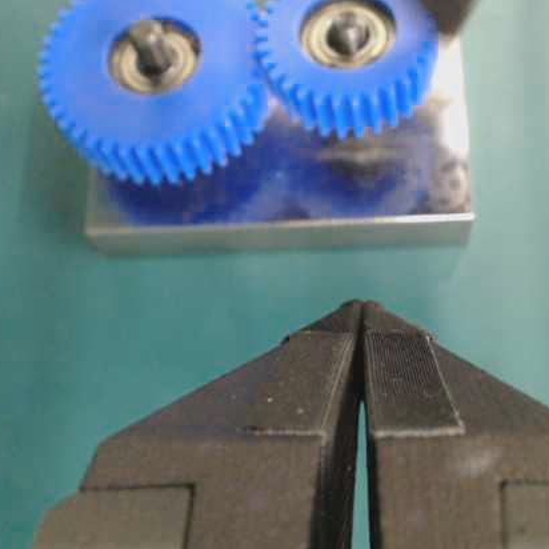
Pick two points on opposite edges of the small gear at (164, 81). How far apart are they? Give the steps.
Real span ≈ 7.6 cm
Endpoints: (40, 81), (263, 81)
Apparent span = 263 - 40 = 223 px
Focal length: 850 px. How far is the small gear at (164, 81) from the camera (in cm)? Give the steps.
Depth = focal length × real span / apparent span = 850 × 7.6 / 223 = 29.0 cm
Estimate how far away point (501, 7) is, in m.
0.366
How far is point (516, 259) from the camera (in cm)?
32.4
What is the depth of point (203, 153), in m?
0.281
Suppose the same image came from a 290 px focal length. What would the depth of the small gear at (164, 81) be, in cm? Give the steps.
Depth = focal length × real span / apparent span = 290 × 7.6 / 223 = 9.9 cm
